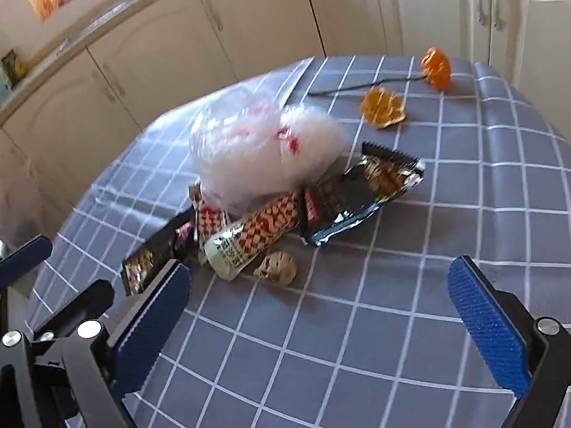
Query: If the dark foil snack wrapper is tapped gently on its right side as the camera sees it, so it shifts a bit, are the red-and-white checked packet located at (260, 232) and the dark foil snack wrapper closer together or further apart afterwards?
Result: closer together
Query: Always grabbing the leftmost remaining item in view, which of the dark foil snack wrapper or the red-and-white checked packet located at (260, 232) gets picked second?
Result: the dark foil snack wrapper
